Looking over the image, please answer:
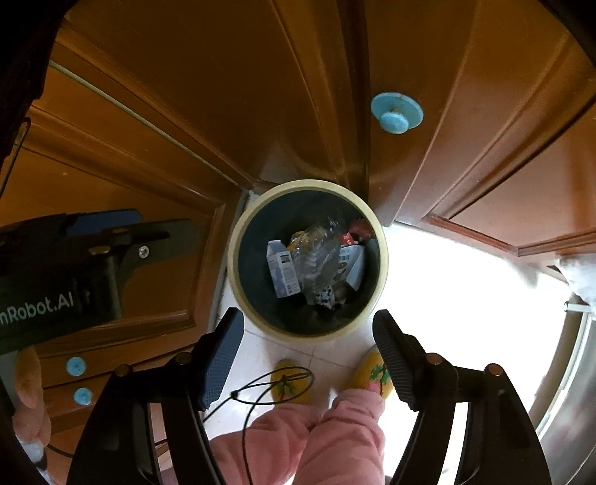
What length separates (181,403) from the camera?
0.174ft

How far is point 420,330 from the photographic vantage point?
0.513 meters

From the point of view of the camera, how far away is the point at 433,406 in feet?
0.163

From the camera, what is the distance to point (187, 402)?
2.13 inches

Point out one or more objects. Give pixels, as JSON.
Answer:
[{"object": "black-and-white patterned wrapper", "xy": [324, 297]}, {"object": "white-and-blue carton", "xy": [283, 272]}, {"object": "clear plastic bottle", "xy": [317, 254]}]

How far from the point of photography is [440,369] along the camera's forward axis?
0.063 metres

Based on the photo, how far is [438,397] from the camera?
5.2cm
